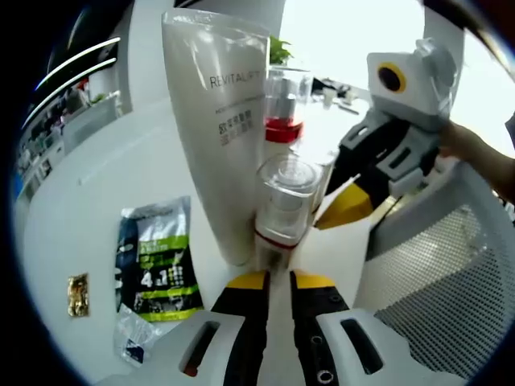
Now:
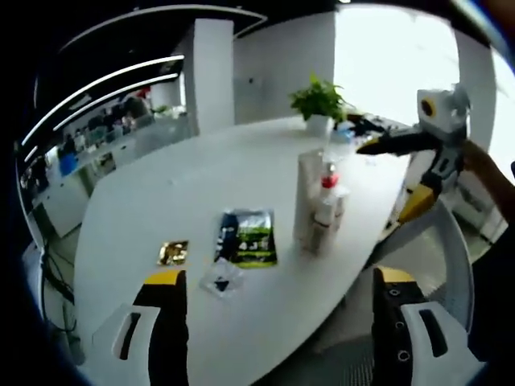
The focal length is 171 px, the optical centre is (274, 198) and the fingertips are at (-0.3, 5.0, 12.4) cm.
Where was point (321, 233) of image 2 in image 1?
[280, 259]
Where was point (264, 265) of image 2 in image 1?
[185, 315]
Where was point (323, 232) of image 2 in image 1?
[283, 256]
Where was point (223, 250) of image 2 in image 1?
[124, 289]
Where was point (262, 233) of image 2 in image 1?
[173, 249]
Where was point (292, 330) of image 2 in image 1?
out of view
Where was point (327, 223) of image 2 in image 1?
[288, 241]
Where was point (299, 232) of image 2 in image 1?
[230, 253]
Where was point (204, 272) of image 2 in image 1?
[113, 329]
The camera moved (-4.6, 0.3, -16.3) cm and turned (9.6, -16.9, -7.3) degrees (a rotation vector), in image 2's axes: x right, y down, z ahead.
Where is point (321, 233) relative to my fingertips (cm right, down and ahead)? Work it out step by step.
Match in image 1: (280, 259)
Lens distortion: small
Corrected for the turn = (280, 259) rotated by (-9.6, 16.9, 7.3) degrees = (324, 302)
Parallax in y = 302 - 233 = 69 px
Pixels from centre = 302 - 198 = 104 px
Depth = (focal length * move down - pixels from centre * move ahead) / parallax = (171 * 0.3 - 104 * (-16.3)) / 69 = (51.3 - (-1695.2)) / 69 = 1746.5 / 69 = 25.3 cm
Right of the camera ~ 7.3 cm
Down from the camera ~ 5.5 cm
Offset = (right, down, depth) - fingertips = (7.3, 5.5, 25.3) - (-0.3, 5.0, 12.4) = (7.6, 0.5, 12.9) cm
Between the fingers? no
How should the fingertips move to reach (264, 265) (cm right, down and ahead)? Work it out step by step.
Match in image 1: (185, 315)
Lens distortion: too large to triangulate
Estimated depth ~ 27.8 cm
Right of the camera ~ -1.7 cm
Down from the camera ~ 11.6 cm
Offset = (right, down, depth) - fingertips = (-1.7, 11.6, 27.8) - (-0.3, 5.0, 12.4) = (-1.4, 6.6, 15.4) cm
Between the fingers? no
